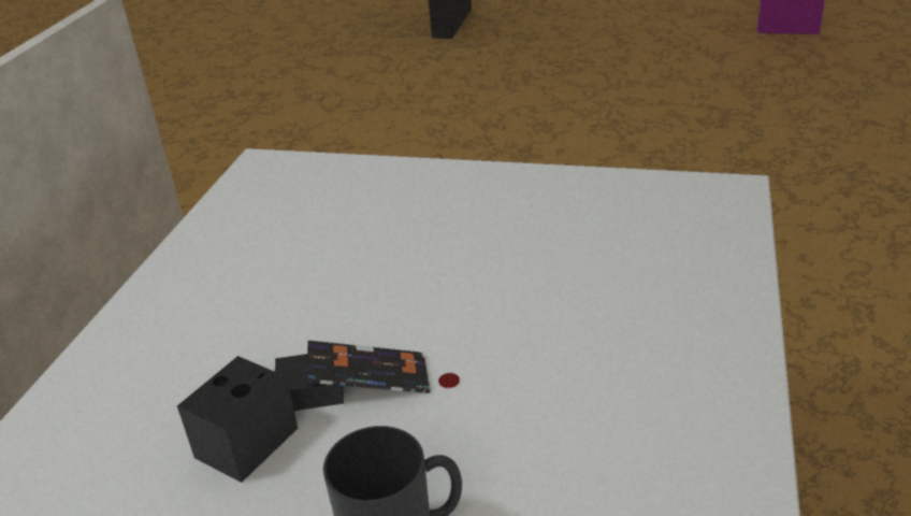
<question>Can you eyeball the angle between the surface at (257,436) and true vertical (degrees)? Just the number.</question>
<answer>0</answer>
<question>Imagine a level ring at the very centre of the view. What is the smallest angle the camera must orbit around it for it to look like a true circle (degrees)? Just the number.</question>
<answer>56</answer>
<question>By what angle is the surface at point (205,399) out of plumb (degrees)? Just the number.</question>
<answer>90</answer>
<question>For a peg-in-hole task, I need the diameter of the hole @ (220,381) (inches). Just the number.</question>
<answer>0.6</answer>
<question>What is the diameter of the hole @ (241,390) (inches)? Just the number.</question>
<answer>0.7</answer>
